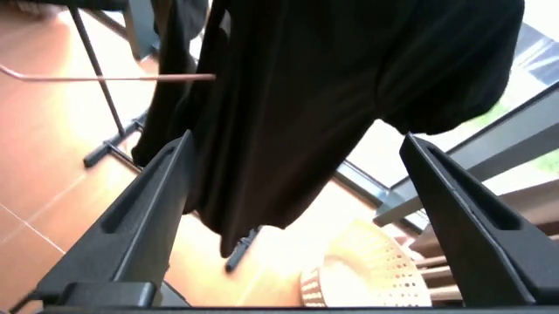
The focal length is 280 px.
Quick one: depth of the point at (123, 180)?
It's about 115 centimeters away.
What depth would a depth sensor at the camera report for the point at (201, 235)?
116 centimeters from the camera.
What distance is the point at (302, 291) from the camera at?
About 114 centimeters from the camera.
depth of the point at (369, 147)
The point at (369, 147) sits about 151 centimeters away.
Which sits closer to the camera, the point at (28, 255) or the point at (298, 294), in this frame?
It's the point at (28, 255).
